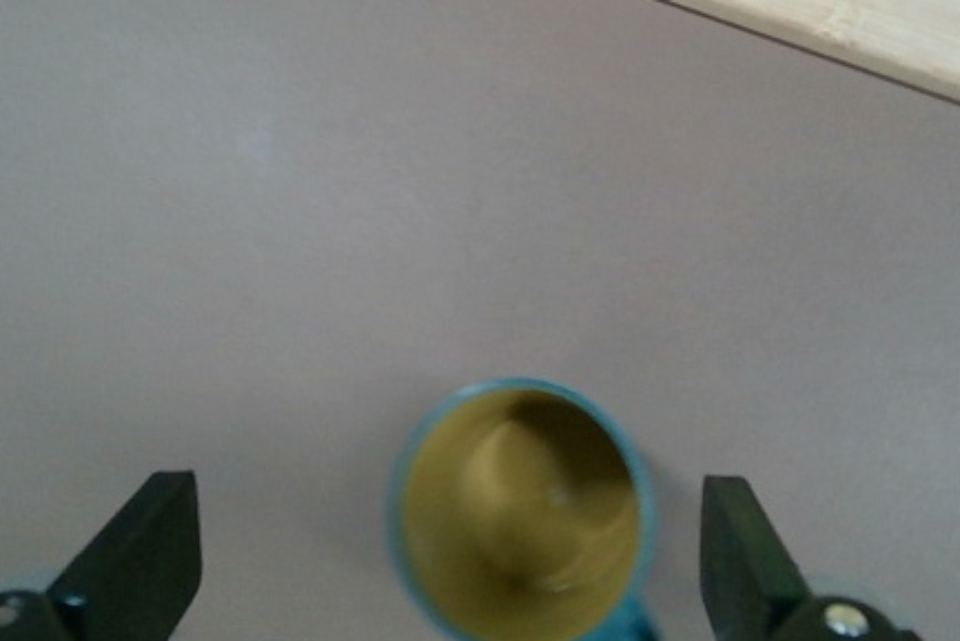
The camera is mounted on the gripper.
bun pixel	No bun visible
pixel of the cup	(517, 522)
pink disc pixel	Not in this picture
